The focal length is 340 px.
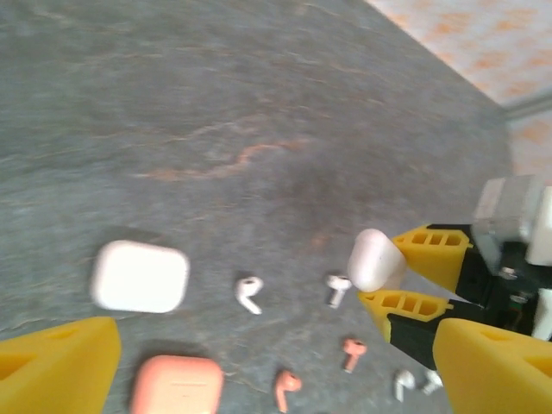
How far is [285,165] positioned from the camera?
334 millimetres

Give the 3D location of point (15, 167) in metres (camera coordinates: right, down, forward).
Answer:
(-0.157, -0.025, 0.206)

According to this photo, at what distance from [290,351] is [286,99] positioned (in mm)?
245

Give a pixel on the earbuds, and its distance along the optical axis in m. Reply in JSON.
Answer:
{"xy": [248, 292], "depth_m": 0.277}

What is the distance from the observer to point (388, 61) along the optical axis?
477mm

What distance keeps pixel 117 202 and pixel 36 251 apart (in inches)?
2.23

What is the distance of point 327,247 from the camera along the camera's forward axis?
1.151ft

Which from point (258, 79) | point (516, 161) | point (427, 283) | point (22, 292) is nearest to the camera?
point (22, 292)

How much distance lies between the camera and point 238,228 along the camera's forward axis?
29.2 centimetres

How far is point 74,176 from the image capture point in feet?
0.73

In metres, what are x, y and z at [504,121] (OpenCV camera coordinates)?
(0.493, -0.184, 0.713)

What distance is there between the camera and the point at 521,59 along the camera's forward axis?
2.007 ft

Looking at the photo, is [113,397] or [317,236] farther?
[317,236]

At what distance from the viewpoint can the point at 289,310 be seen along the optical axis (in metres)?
0.31

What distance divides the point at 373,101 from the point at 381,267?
0.28 metres

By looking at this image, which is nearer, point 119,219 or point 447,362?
point 447,362

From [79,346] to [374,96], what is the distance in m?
0.45

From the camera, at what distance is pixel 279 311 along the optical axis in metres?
0.30
